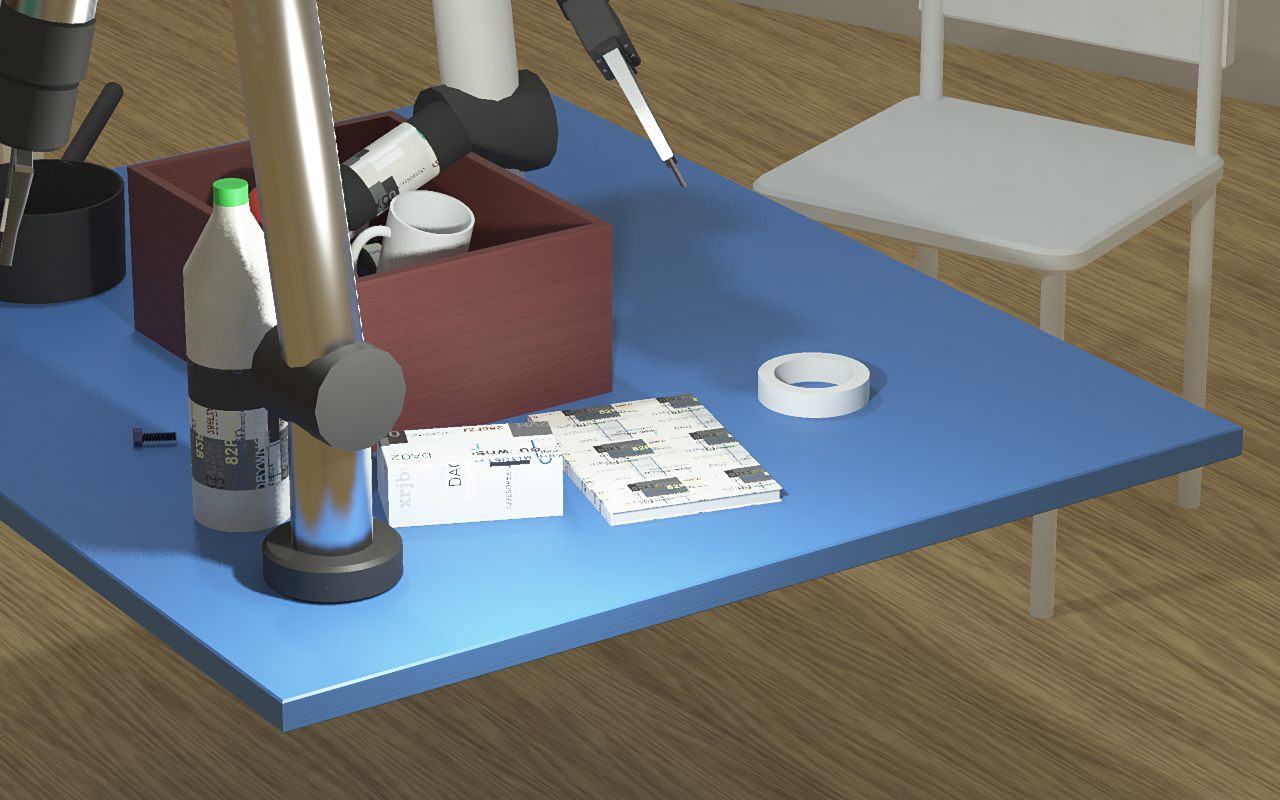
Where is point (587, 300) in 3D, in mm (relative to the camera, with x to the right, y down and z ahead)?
(-49, -94, 4185)

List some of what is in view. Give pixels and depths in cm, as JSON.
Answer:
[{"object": "pot", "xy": [69, 222], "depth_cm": 442.7}, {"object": "book", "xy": [656, 460], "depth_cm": 405.1}]

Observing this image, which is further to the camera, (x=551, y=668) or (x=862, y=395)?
(x=551, y=668)

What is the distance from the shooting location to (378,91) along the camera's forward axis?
22.977 ft

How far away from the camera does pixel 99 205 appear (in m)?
4.444

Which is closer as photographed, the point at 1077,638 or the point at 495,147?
the point at 495,147

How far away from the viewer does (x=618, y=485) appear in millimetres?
3998

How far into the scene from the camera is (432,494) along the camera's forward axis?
3.937 metres

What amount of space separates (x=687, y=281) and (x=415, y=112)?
32.6 cm

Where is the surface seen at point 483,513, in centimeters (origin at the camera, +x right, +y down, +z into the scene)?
(-13.9, 10.1, 395.3)

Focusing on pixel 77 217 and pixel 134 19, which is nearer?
pixel 77 217

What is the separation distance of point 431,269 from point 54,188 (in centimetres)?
66.1

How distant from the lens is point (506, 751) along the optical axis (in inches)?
192.48

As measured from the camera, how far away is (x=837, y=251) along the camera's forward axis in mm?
4589

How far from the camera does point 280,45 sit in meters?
3.604

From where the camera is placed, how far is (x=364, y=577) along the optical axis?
379.2 cm

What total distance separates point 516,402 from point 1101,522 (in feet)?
4.792

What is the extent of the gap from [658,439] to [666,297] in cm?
39.7
